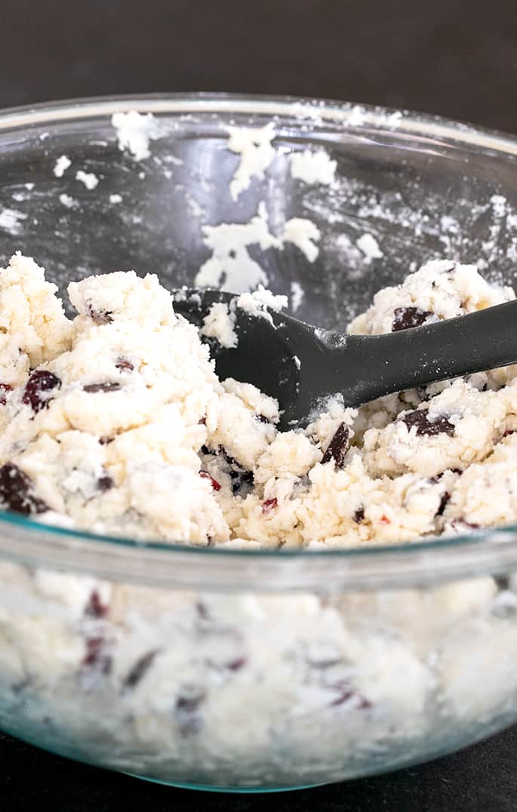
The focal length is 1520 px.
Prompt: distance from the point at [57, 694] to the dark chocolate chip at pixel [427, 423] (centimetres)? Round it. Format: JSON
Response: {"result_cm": 18}

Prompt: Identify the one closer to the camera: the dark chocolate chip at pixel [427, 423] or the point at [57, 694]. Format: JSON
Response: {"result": "point at [57, 694]"}

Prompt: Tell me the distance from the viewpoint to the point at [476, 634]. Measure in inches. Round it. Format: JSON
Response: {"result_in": 18}

